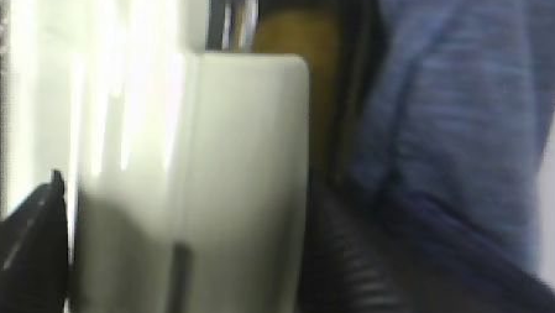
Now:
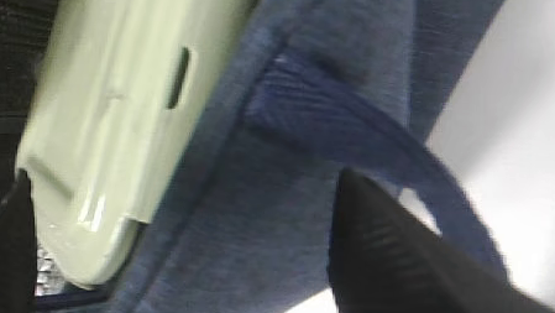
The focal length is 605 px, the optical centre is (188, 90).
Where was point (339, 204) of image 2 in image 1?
on the gripper
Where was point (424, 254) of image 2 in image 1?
on the gripper
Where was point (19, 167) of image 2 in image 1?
out of view
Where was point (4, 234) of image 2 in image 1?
on the gripper
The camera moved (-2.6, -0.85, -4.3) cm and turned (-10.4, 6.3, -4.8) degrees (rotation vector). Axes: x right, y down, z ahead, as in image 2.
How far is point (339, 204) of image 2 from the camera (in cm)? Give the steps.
In image 1: it moves with the camera, so can't triangulate
Depth by eye: about 11.4 cm
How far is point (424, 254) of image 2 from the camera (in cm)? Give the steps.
In image 1: it moves with the camera, so can't triangulate
Depth by eye: about 8.8 cm
